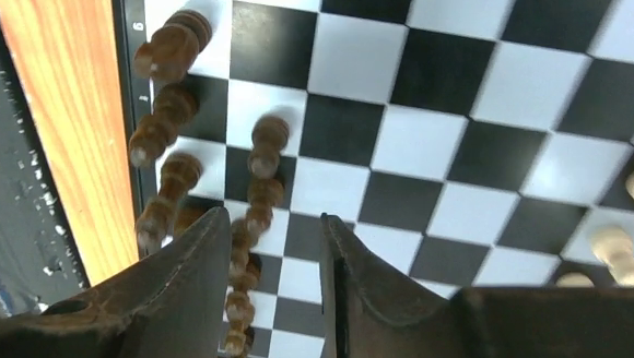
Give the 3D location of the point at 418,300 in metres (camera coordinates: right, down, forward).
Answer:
(0.016, 0.020, 0.077)

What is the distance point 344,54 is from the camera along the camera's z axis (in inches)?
6.85

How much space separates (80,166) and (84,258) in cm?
7.3

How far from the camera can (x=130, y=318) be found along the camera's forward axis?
6.5cm

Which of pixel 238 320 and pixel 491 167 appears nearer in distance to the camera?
pixel 491 167

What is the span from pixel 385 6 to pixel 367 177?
0.07 m

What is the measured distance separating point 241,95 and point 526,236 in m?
0.14

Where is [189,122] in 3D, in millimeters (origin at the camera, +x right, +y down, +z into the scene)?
(-54, -24, 197)

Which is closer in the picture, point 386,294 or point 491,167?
point 386,294

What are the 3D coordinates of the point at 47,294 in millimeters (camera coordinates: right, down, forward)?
(-183, 78, 309)

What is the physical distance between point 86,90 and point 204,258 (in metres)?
0.14

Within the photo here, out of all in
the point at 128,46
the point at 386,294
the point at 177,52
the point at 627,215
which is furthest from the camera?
the point at 627,215

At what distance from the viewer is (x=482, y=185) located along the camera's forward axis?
204 mm

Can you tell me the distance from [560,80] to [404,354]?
15.8cm

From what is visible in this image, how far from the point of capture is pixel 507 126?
186mm

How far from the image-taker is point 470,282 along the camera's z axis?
0.24 m

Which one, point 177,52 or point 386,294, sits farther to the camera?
point 177,52

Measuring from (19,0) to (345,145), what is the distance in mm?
151

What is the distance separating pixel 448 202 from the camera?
211 millimetres

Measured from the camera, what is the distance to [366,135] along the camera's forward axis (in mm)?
194

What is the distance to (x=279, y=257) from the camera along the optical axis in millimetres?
242

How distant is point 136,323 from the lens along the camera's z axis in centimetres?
6.4

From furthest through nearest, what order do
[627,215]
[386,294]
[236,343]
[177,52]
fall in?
[236,343]
[627,215]
[177,52]
[386,294]
